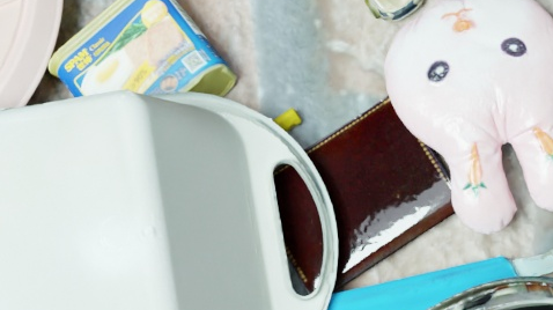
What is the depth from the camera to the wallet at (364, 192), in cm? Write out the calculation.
Edge pixels: (290, 258), (440, 158)
Actual size parallel to the image plane ≈ 12.1 cm
Apparent size = √((440 − 290)² + (258 − 158)²) = 180 px
Focal length ≈ 1060 px
Depth = focal length × actual size ÷ apparent size = 1060 × 12.1 ÷ 180 = 71.3 cm
